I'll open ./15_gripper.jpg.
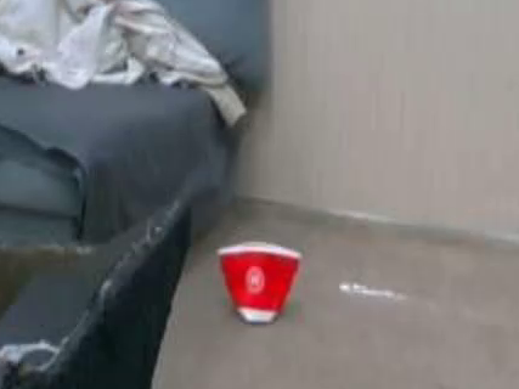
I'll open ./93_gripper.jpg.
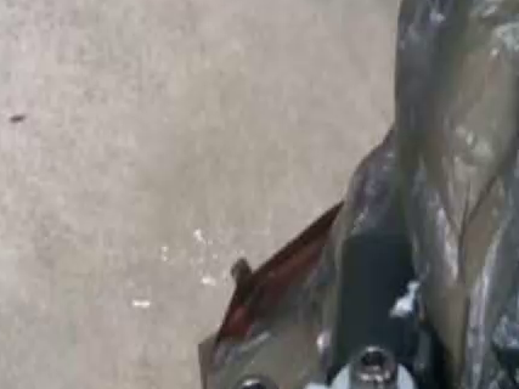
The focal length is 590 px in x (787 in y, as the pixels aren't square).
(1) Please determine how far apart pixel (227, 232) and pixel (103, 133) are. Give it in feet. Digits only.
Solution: 0.4
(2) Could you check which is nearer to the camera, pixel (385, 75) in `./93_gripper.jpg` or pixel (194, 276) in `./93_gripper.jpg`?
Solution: pixel (194, 276) in `./93_gripper.jpg`
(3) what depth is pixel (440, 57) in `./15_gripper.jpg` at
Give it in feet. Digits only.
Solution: 4.9
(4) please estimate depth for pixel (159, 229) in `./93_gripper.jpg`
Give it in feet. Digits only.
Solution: 1.6
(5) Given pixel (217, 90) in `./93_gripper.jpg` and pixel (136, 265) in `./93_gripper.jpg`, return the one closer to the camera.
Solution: pixel (136, 265) in `./93_gripper.jpg`
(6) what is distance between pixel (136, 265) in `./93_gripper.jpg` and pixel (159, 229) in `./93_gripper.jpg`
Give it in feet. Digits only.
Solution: 0.1
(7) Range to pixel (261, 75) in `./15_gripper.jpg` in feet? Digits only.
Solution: 5.2
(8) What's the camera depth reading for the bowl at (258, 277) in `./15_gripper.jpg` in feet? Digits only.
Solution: 3.6
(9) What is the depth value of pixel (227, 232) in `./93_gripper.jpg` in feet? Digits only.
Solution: 1.7
